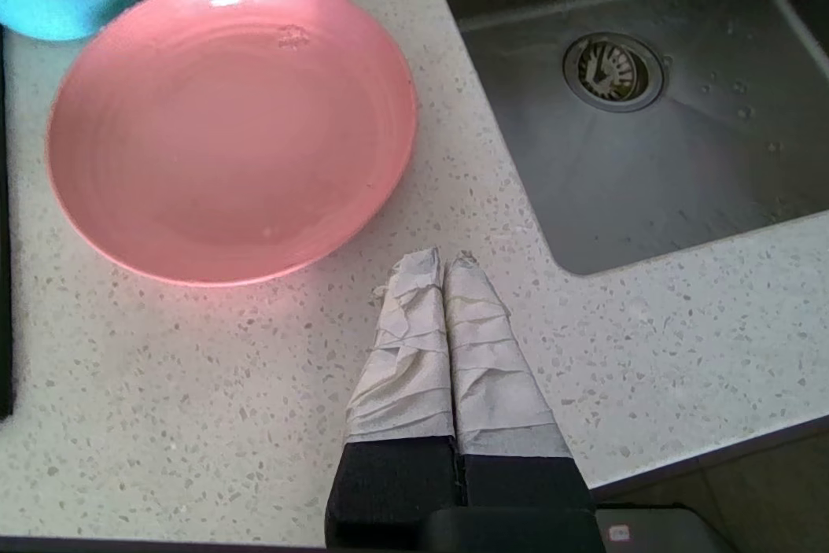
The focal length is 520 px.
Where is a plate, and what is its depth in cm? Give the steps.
Position in the image: (228, 138)
Opposite edges: (47, 143), (413, 143)
Apparent size = 413 - 47 = 366 px
Real size ~ 18.9 cm
Distance from the camera = focal length * real size / apparent size = 520 * 18.9 / 366 = 26.9 cm
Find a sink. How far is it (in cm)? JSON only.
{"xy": [676, 157], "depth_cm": 55.2}
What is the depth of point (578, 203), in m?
0.535
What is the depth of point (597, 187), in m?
0.541
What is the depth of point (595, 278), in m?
0.270
